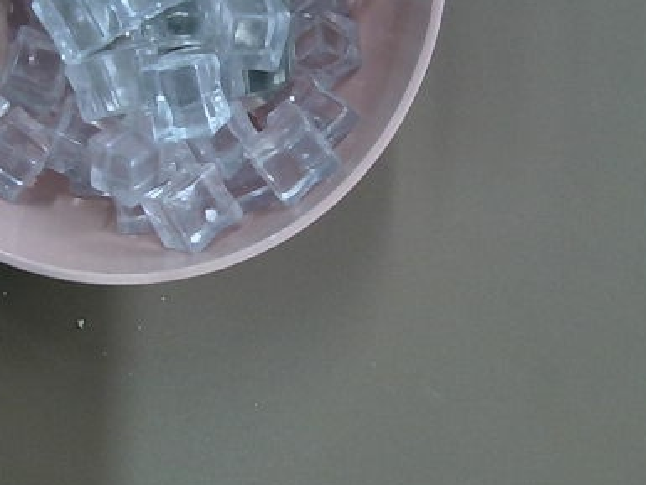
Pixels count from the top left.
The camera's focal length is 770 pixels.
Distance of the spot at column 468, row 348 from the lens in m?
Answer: 0.35 metres
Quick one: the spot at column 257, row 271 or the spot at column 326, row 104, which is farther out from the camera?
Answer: the spot at column 257, row 271
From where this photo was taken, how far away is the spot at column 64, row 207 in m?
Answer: 0.29 metres
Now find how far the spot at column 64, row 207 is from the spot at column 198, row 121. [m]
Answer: 0.07 metres
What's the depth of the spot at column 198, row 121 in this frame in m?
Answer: 0.25 metres
